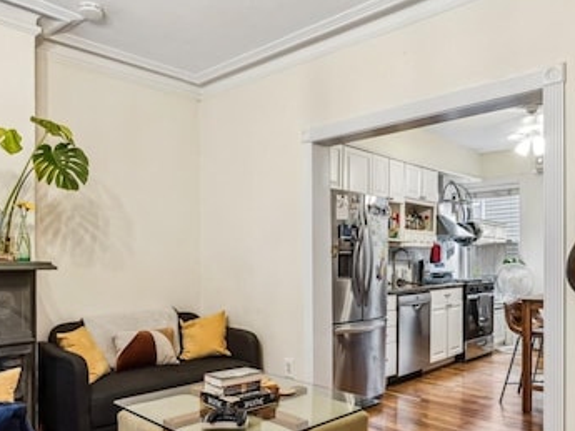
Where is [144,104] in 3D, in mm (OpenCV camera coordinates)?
(-1150, -882, 4217)

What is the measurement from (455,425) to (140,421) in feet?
7.65

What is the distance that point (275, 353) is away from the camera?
12.6 feet

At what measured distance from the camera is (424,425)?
359cm

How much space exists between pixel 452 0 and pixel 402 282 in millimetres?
3205

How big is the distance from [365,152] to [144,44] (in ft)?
7.19

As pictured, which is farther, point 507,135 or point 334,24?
point 507,135

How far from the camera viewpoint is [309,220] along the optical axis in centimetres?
365

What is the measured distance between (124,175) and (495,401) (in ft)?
11.7

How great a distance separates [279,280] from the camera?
12.6ft

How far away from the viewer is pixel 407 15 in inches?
125

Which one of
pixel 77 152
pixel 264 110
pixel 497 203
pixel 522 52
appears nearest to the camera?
pixel 522 52

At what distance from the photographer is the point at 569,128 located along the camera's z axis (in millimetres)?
2431

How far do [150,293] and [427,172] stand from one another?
3.44m

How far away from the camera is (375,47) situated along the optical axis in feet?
11.0

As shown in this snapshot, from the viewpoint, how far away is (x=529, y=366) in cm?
385

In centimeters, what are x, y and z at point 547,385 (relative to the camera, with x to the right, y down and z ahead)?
(126, 83, 238)

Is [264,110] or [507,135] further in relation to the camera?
[507,135]

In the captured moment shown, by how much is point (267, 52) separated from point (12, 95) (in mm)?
1718

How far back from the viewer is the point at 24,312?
296 cm

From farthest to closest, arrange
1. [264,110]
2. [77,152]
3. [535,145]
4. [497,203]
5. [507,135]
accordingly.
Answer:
[497,203]
[507,135]
[535,145]
[264,110]
[77,152]

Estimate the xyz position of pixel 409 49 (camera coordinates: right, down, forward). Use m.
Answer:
(0.74, -0.99, 3.16)

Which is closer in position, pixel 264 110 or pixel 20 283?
pixel 20 283
